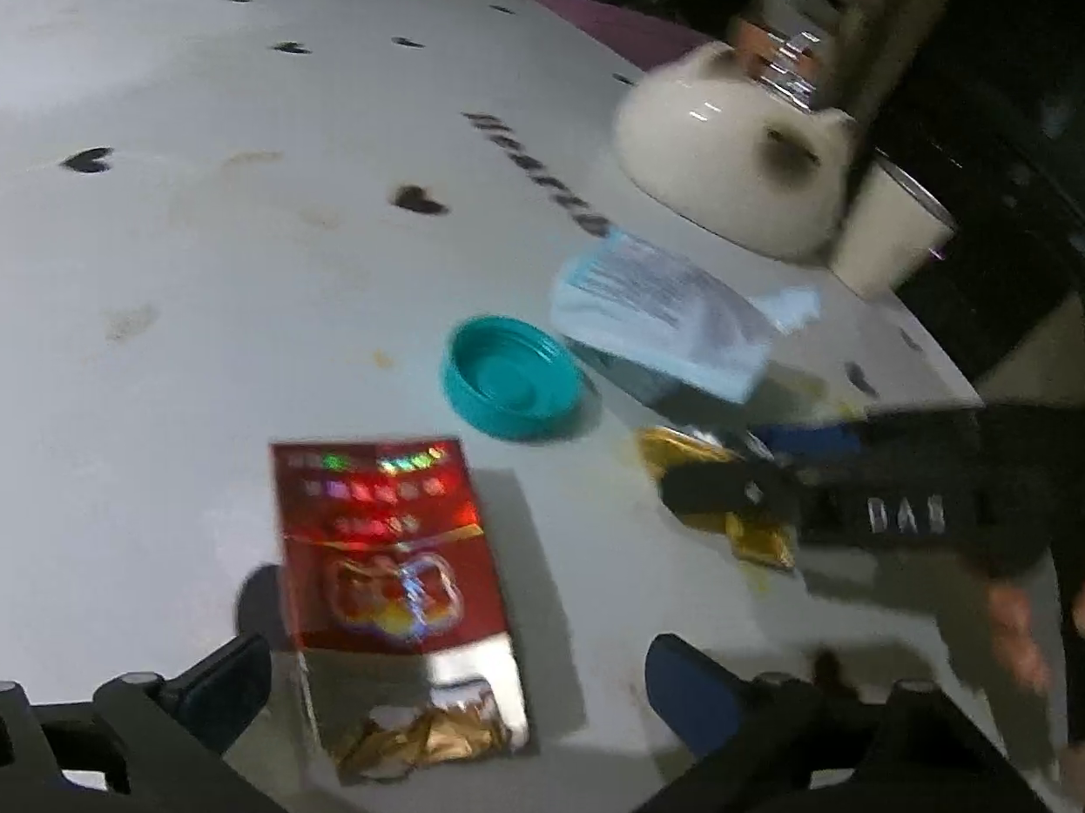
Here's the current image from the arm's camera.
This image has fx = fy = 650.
Along the horizontal axis of the image, is the cup left or right of the teal lid? right
Compared with the pale blue plastic packet, is the cup on the right or the left in the picture? right
For the cup, the stationary target, which direction must the red cigarette pack be moved horizontally in the image? right
From the camera's point of view, does the teal lid need to move closer or farther to get to the cup? farther
The pale blue plastic packet doesn't move. Which direction in the frame, up or down, does the red cigarette pack have to travel to reach it? up
Can you tell me if the teal lid is narrow enough for a gripper that opens to 10 cm? Yep
Tell me whether the red cigarette pack needs to go down or up in the image to reach the teal lid. up
